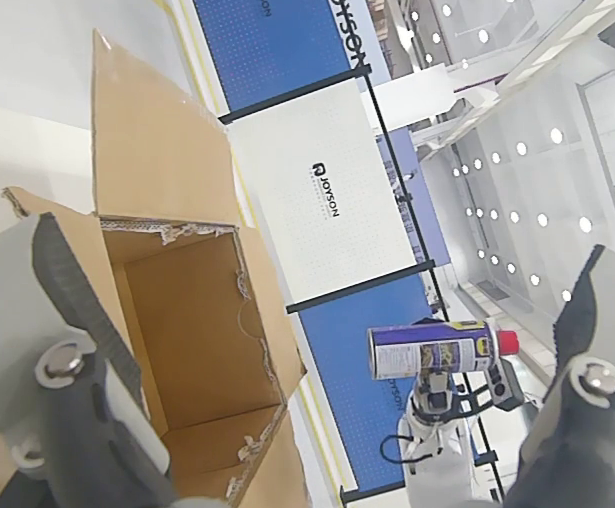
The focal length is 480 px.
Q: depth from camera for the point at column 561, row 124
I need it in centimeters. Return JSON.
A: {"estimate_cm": 592.5}
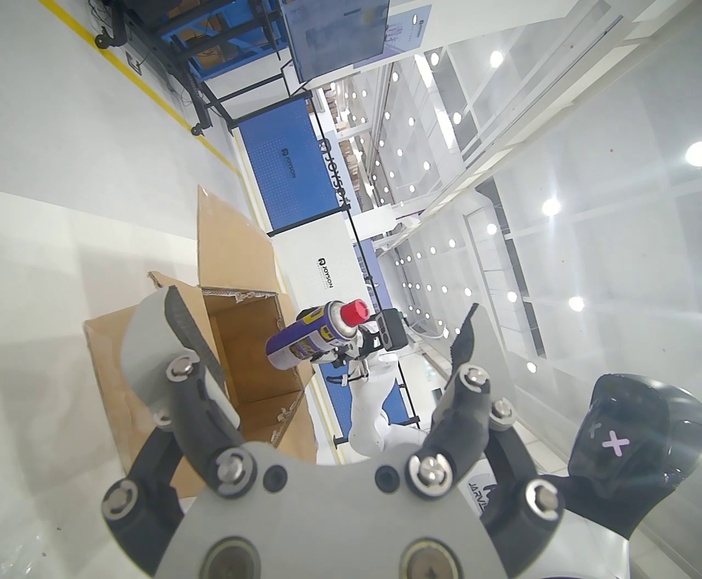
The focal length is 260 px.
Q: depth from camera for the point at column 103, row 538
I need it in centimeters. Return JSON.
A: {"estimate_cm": 24.3}
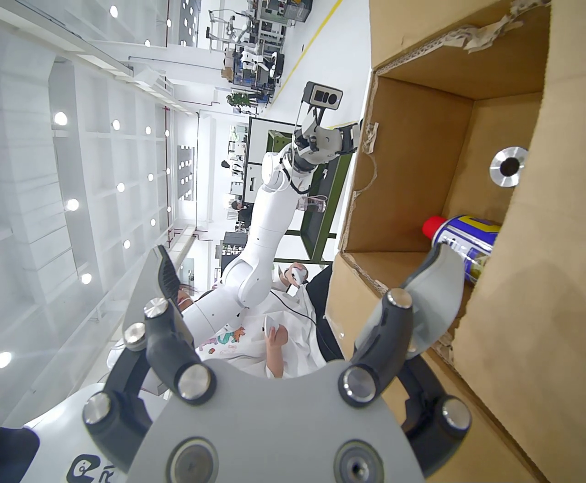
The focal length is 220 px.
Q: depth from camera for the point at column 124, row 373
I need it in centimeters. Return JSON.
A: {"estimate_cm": 6.9}
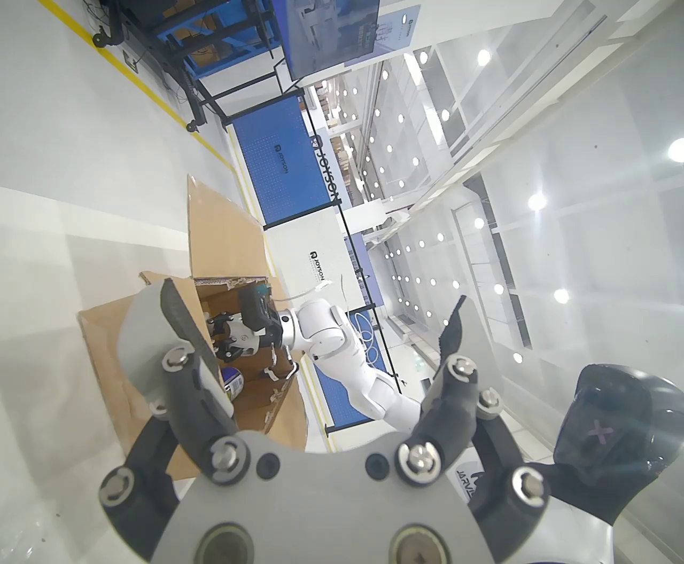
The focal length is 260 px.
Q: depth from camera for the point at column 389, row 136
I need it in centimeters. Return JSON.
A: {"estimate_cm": 640.1}
